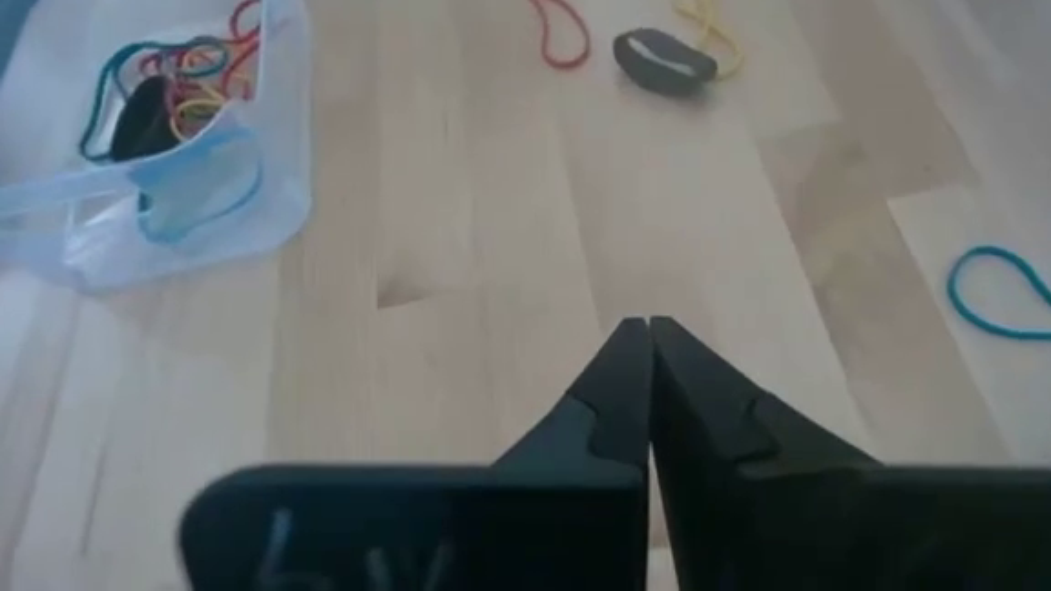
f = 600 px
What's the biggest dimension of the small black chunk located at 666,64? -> That's around 51 mm.
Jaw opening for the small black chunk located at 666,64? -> Probably around 29 mm.
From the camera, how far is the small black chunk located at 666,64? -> Close to 300 mm.
